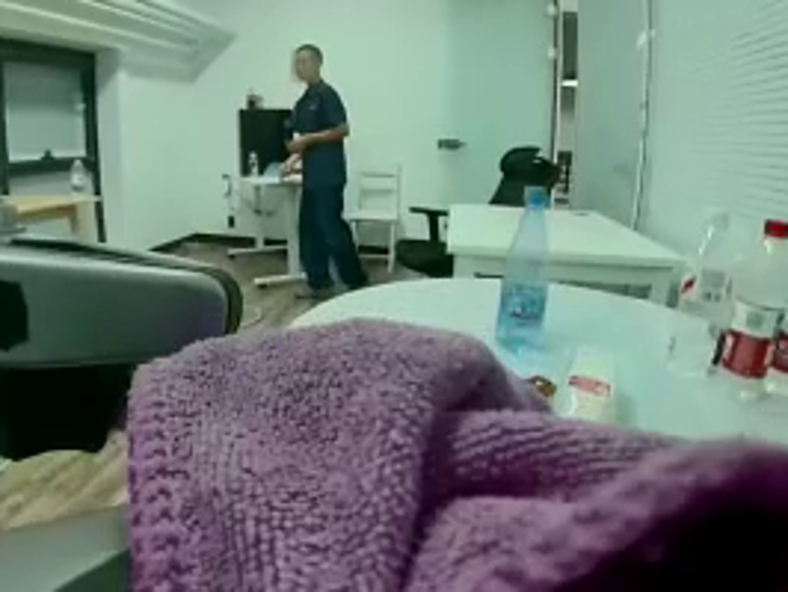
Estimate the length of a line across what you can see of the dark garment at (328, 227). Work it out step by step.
True size ≈ 58.2 cm
Endpoints: (324, 188), (334, 270)
Size in the image = √((334 - 324)² + (270 - 188)²) = 83 px
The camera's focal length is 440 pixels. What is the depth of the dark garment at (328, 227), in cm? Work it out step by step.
Depth = focal length × true size / size in the image = 440 × 58.2 / 83 = 308.5 cm
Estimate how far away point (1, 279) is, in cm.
9.8
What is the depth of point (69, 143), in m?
3.25
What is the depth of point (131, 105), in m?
3.48
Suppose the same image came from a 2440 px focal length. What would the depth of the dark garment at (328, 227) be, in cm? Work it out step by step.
Depth = focal length × true size / size in the image = 2440 × 58.2 / 83 = 1710.9 cm
